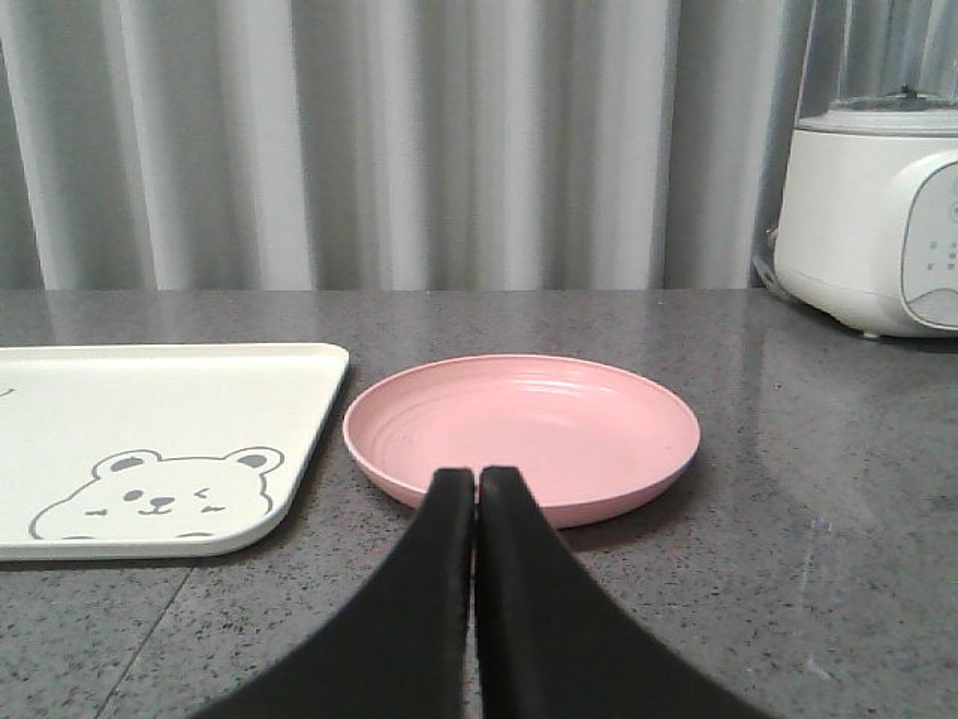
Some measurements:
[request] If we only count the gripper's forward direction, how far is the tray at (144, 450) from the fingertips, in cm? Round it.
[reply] 29 cm
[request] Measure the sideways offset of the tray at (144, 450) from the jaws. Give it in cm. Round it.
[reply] 19 cm to the left
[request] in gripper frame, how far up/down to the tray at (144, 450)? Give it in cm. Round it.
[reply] 15 cm down
